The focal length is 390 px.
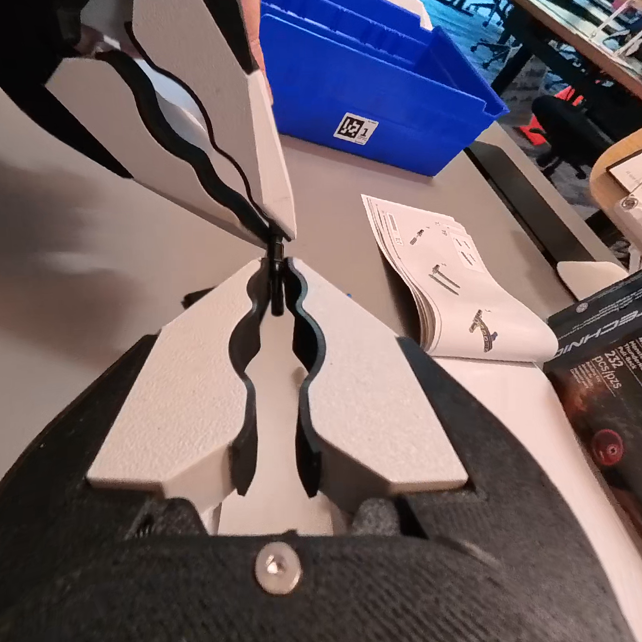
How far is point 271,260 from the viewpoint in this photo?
147 mm

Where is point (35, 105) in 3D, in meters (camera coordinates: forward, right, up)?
(0.123, -0.104, 0.078)

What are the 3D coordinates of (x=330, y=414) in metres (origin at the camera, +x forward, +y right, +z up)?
(0.077, 0.000, -0.017)

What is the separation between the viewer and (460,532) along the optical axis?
0.205 ft

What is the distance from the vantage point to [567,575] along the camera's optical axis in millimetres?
60

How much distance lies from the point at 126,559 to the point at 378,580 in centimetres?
3.2

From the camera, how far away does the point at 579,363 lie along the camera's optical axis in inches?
13.83

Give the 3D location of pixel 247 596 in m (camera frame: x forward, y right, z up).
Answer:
(0.049, -0.010, -0.033)

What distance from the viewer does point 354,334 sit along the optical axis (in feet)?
0.318

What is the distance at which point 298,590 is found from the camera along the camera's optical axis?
50mm

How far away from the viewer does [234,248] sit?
289 mm

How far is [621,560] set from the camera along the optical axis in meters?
0.302

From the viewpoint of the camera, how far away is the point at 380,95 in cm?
38.2
